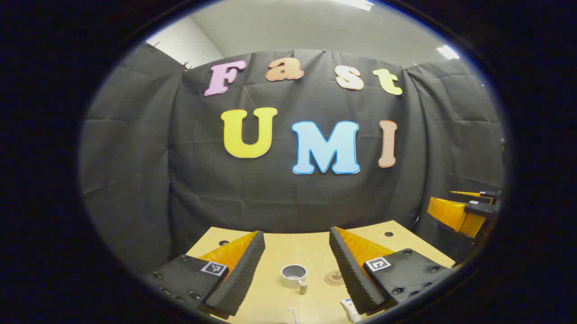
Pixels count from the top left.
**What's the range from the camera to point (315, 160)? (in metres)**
Somewhere near 0.79 metres.

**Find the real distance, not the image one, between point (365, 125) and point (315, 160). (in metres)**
0.41 metres

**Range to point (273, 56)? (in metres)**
0.77 metres, roughly.

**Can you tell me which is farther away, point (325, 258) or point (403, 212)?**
Point (403, 212), by depth.

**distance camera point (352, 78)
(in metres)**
About 0.75 metres from the camera.

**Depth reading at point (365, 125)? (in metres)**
Looks like 0.77 metres.

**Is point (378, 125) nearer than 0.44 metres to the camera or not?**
No

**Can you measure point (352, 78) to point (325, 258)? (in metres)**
approx 1.21 metres

